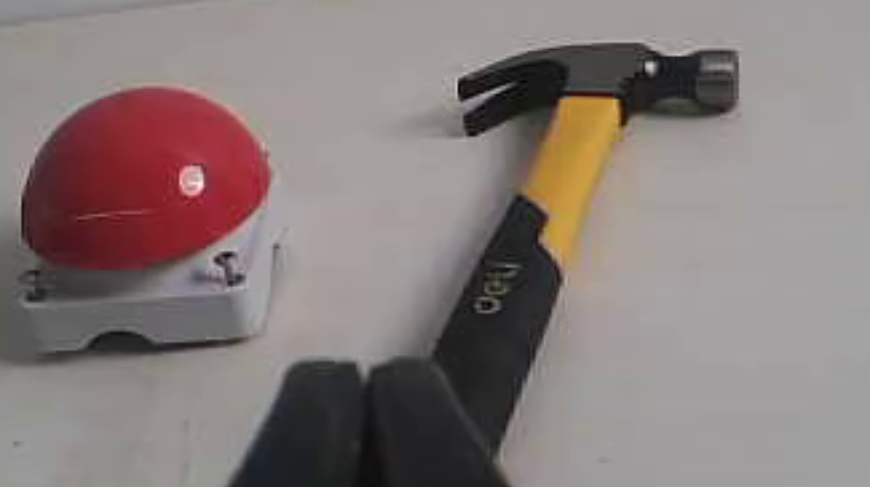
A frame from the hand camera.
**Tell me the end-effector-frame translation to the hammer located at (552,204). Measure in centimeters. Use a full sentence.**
In the end effector's own frame, reaching the hammer located at (552,204) takes a move of 7.2 cm to the right, 12.4 cm down and 31.8 cm forward.

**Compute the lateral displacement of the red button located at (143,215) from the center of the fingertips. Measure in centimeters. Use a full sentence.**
With respect to the gripper tips, the lateral displacement of the red button located at (143,215) is 7.0 cm to the left.

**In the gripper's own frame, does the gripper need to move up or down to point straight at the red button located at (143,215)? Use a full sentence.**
To aim directly at the red button located at (143,215), the end effector must shift, in its own frame, down.

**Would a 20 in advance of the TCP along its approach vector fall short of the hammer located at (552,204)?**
No

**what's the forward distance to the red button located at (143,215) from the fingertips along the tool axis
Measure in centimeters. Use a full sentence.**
For the fingertips to be even with the red button located at (143,215), the arm must advance 30.7 cm.

